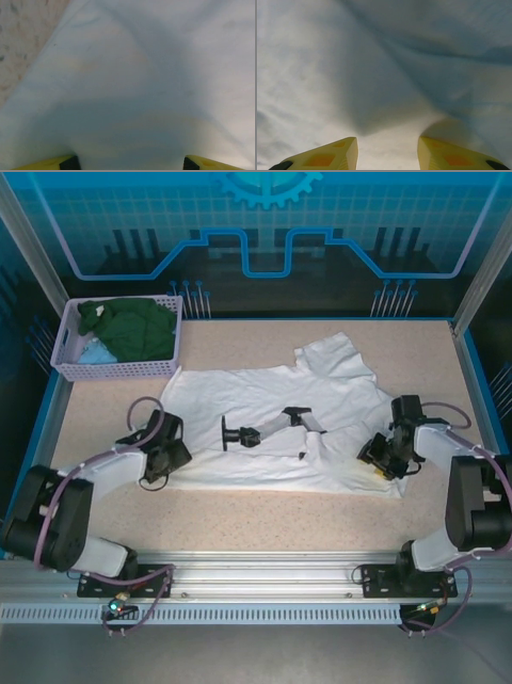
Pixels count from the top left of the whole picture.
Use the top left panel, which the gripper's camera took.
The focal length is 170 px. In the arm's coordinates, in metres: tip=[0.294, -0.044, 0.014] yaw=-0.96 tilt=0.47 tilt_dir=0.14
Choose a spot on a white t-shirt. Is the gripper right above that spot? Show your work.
White t-shirt: pixel (143, 77)
Where the gripper would land: (126, 160)
Gap right in the picture ≈ 0.009 m
Gap up in the picture ≈ 0.048 m
Picture right, in the arm's axes = (cos(yaw), sin(yaw)) = (cos(-0.96), sin(-0.96)) = (0.574, -0.819)
Picture up, in the arm's axes = (-sin(yaw), cos(yaw)) = (0.819, 0.574)
Move = gap right × picture right + gap up × picture up = 0.009 × (0.574, -0.819) + 0.048 × (0.819, 0.574) = (0.044, 0.020) m
Goal = tip + move = (0.294, -0.044) + (0.044, 0.020) = (0.338, -0.024) m
Length of the move = √(0.044² + 0.020²) = 0.048 m
Lined up (within 0.02 m)? 0.048 ≥ 0.02, so no
